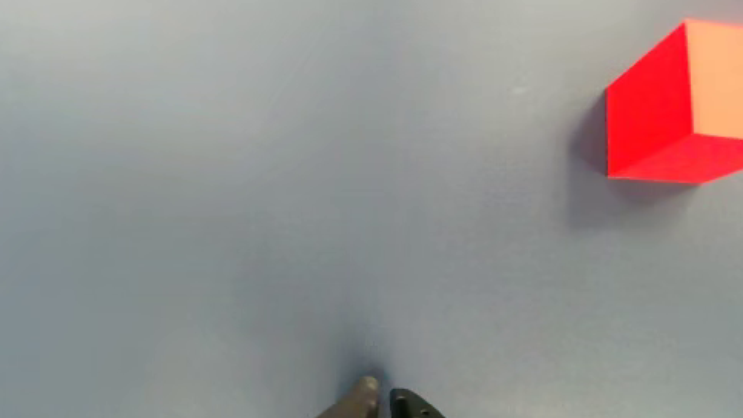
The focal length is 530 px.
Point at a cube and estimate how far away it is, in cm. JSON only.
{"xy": [711, 103], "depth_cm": 12.2}
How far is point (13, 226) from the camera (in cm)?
16.2
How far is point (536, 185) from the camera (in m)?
0.157
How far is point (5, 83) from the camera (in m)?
0.168
